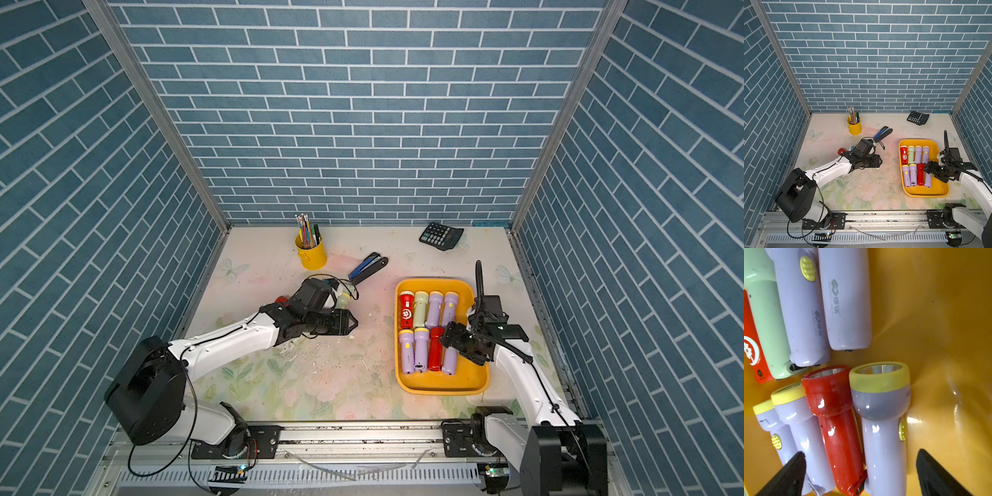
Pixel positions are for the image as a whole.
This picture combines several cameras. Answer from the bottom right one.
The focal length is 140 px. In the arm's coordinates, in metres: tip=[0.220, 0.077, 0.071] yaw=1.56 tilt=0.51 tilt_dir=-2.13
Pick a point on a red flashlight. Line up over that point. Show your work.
Red flashlight: at (835, 420)
Going straight down, the gripper lands at: (865, 441)
Offset right in the image ≈ -0.028 m
Offset up in the image ≈ 0.010 m
Image right, in the arm's axes = (cos(yaw), sin(yaw)) = (cos(1.56), sin(1.56)) = (0.011, 1.000)
Image up, in the arm's axes = (-sin(yaw), cos(yaw)) = (-1.000, 0.011)
Move = offset right * image right + offset up * image up = -0.028 * (0.011, 1.000) + 0.010 * (-1.000, 0.011) = (-0.010, -0.028) m
Goal = tip + move = (0.220, 0.077) + (-0.010, -0.028) = (0.210, 0.049) m
Distance to move = sqrt((-0.010)^2 + (-0.028)^2) = 0.030 m
Lined up already (within 0.02 m)? 0.030 >= 0.02, so no
